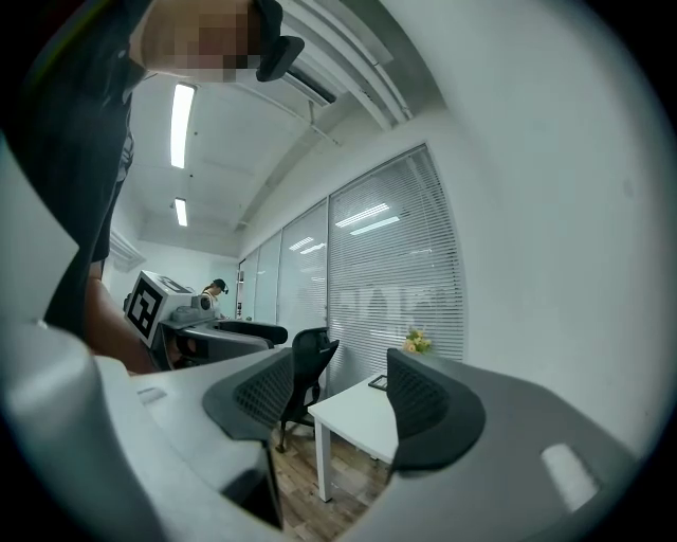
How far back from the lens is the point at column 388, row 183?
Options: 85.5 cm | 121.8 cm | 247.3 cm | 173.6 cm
121.8 cm

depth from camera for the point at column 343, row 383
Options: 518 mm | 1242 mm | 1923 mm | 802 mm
1242 mm

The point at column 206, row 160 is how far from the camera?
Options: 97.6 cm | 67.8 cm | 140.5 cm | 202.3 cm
202.3 cm

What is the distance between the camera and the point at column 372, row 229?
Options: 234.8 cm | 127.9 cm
127.9 cm

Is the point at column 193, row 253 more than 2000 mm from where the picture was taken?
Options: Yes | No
Yes

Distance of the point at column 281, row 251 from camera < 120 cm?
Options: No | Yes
No

